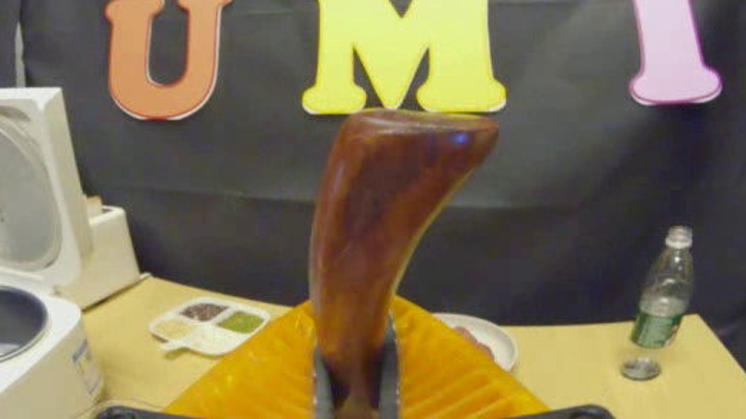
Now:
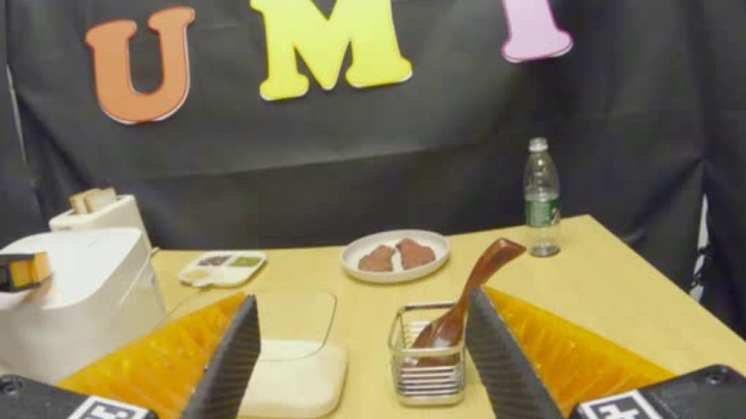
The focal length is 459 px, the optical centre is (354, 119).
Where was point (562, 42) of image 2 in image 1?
[708, 84]
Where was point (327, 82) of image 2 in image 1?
[392, 99]
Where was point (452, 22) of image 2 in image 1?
[566, 39]
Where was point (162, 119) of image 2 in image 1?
[178, 118]
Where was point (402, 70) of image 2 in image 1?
[492, 97]
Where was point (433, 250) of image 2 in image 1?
[494, 351]
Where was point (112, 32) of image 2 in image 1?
[135, 6]
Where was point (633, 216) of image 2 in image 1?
[735, 308]
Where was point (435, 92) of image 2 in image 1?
[532, 131]
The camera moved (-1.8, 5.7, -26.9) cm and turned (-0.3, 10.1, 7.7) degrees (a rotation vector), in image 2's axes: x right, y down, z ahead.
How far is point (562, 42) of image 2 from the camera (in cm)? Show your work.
Same point in image 1: (708, 84)
Lens distortion: too large to triangulate
Depth ≈ 96.3 cm
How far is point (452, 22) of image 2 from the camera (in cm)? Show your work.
Same point in image 1: (566, 39)
Lens distortion: too large to triangulate
Depth ≈ 101.2 cm
